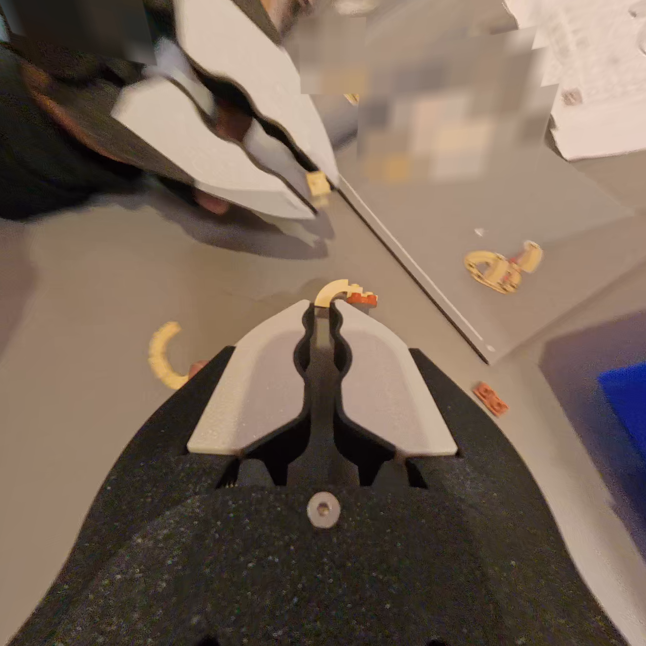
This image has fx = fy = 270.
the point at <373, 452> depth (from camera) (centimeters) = 6.8
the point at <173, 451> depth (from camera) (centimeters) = 6.2
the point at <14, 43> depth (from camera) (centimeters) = 10.7
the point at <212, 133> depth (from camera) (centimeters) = 11.8
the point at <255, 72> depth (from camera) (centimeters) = 11.3
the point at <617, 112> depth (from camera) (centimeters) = 17.8
